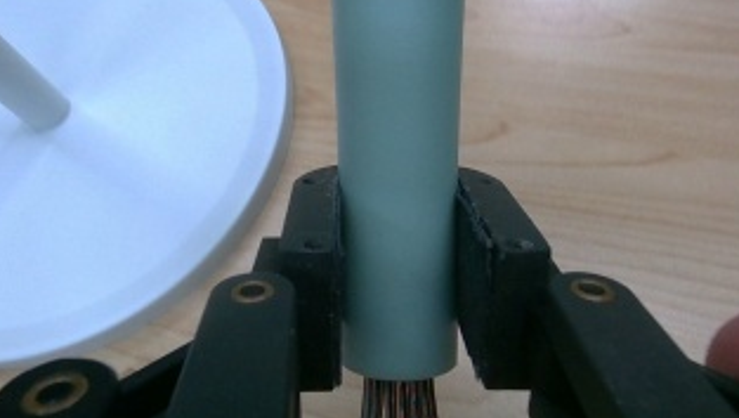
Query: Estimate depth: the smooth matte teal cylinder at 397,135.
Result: Looks like 8.0 cm.
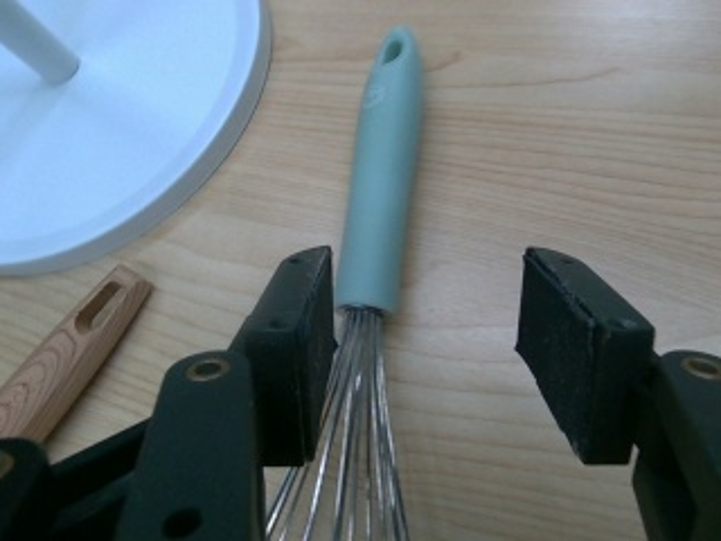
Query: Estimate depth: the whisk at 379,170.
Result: Looks like 17.6 cm.
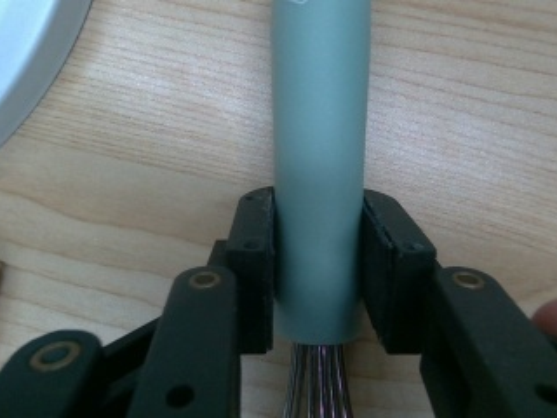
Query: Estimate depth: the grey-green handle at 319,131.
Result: Looks like 7.8 cm.
